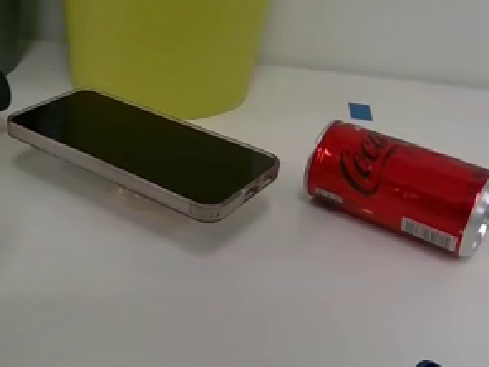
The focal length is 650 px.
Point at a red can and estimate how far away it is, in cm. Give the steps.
Location: (456, 206)
Edges: (386, 226), (417, 146)
Size in pixels = sqrt((417 - 386)^2 + (226 - 146)^2) = 86 px
Actual size ≈ 5.1 cm
Depth = focal length * actual size / size in pixels = 650 * 5.1 / 86 = 38.5 cm
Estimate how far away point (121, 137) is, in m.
0.400
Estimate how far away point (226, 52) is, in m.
0.518
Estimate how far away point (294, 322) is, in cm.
31.9
